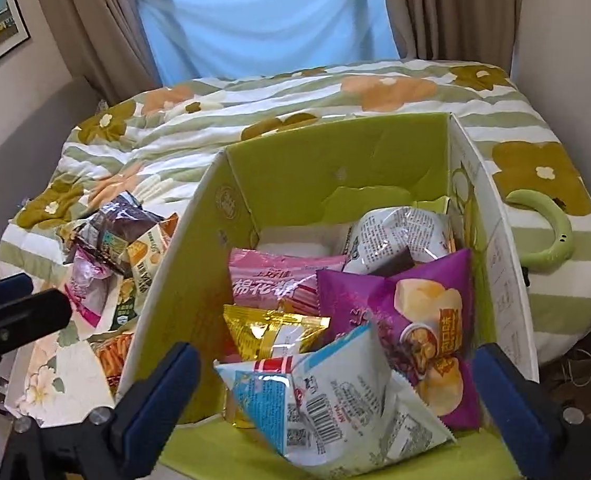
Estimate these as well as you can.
**In terms of distance to the camera, which is greater: the spot at pixel [215, 445] or the spot at pixel [398, 470]?**
spot at pixel [215, 445]

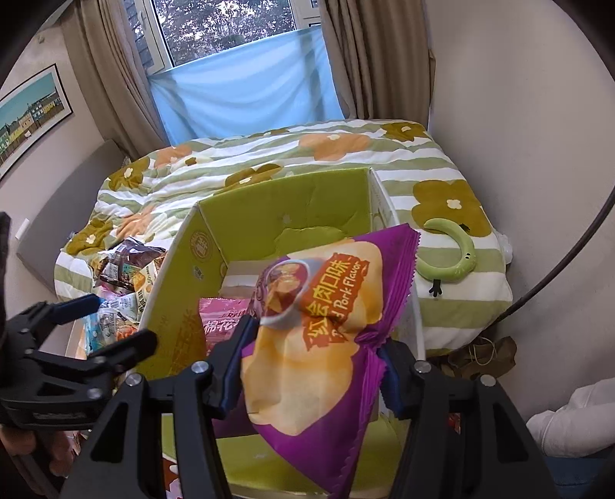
**In terms of distance to the camera, which is greater: the spot at pixel [290, 278] or the spot at pixel [469, 137]?**
spot at pixel [469, 137]

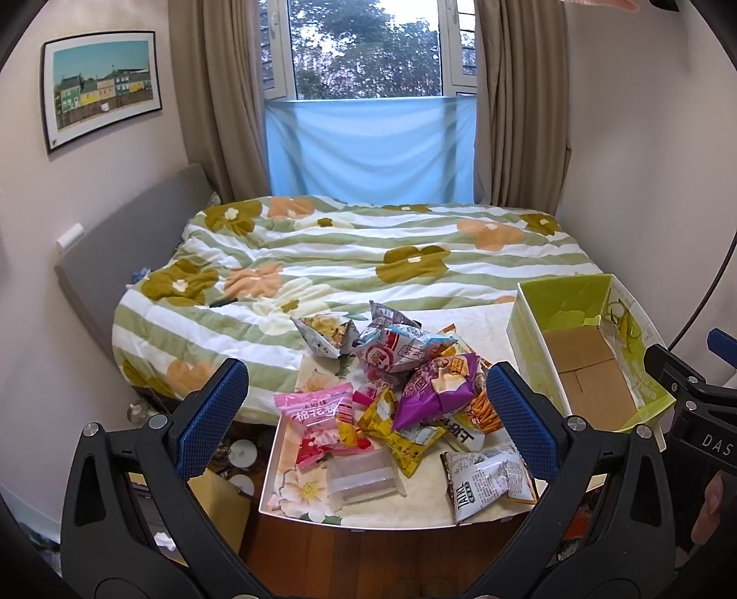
**In terms of distance to the camera, which is greater: the spot at pixel [540, 267] or the spot at pixel [315, 139]?**
spot at pixel [315, 139]

